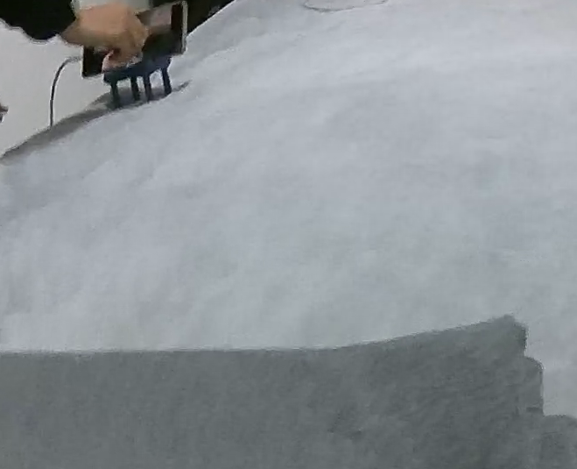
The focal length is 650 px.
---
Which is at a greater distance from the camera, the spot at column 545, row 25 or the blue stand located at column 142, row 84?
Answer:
the blue stand located at column 142, row 84
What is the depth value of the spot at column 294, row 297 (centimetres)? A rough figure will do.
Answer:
31 cm
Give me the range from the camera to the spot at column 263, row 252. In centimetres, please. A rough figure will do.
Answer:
35 cm
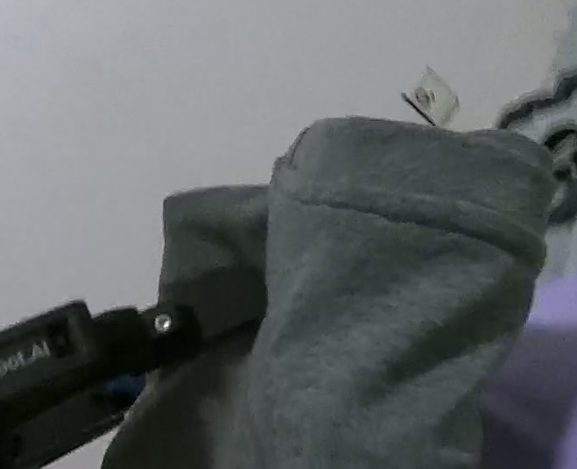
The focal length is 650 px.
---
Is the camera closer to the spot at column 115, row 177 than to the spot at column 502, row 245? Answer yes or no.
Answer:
no
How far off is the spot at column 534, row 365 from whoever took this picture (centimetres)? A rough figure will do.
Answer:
20 cm
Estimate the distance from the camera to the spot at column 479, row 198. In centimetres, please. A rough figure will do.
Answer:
12 cm
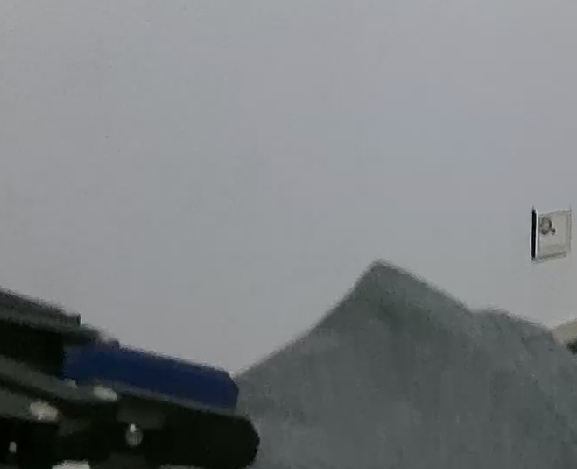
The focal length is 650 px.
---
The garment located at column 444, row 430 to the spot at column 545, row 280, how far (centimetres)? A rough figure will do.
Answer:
102 cm
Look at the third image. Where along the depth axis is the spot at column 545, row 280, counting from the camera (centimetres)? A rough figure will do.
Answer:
110 cm
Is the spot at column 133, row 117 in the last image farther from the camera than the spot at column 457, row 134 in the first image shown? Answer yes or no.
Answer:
yes
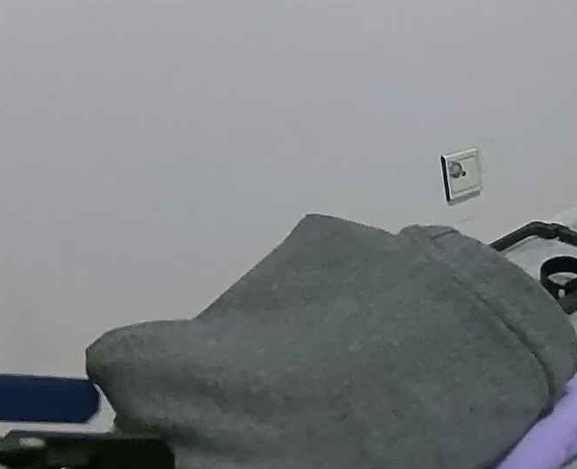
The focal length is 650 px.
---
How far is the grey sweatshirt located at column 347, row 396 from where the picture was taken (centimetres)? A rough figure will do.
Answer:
21 cm
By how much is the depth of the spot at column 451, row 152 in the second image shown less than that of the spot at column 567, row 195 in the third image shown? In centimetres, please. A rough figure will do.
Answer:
95 cm
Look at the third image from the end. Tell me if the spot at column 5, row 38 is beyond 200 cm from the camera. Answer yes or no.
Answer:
no
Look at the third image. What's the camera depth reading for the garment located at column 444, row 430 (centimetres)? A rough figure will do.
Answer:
16 cm
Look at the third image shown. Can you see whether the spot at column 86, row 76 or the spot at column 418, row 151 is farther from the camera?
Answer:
the spot at column 418, row 151
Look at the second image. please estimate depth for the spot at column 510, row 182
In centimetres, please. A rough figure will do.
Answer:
12 cm
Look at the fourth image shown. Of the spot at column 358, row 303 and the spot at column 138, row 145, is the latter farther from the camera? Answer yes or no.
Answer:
yes
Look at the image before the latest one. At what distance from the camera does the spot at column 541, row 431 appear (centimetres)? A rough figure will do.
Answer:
16 cm
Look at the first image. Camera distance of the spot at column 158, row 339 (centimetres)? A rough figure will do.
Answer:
30 cm
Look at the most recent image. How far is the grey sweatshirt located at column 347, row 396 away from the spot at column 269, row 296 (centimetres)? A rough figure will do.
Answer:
8 cm
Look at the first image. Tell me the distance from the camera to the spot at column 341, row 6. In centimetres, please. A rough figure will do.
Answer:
117 cm
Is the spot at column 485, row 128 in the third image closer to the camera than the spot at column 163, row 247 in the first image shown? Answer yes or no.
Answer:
no
